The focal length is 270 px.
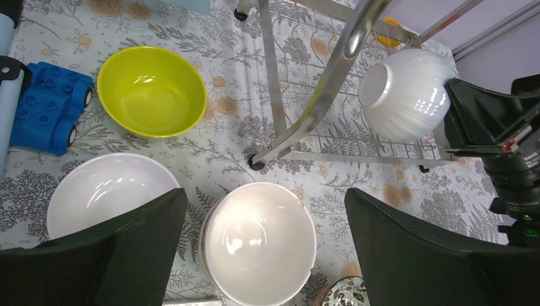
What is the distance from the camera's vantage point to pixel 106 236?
79 mm

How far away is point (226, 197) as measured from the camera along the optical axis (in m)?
0.257

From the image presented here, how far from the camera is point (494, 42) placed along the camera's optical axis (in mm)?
759

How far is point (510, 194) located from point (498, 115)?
0.333 ft

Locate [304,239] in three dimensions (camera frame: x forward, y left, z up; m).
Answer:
(0.290, -0.035, -0.088)

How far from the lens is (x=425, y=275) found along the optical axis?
0.074 meters

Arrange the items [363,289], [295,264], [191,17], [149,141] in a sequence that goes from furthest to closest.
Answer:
[191,17], [363,289], [149,141], [295,264]

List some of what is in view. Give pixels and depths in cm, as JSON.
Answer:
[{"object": "stacked white bowls", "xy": [259, 241], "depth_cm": 31.7}]

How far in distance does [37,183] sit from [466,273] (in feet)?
1.131

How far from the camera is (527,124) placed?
29.0 cm

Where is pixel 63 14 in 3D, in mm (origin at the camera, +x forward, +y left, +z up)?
(330, 253, 172)

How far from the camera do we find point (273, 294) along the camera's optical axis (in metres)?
0.259

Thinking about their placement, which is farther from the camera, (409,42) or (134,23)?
(409,42)

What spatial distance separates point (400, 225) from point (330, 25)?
1.872 ft

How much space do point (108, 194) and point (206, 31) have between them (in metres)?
0.279

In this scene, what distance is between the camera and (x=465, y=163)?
64.6 cm

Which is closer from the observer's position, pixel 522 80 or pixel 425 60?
pixel 425 60

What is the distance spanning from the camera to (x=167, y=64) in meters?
0.330
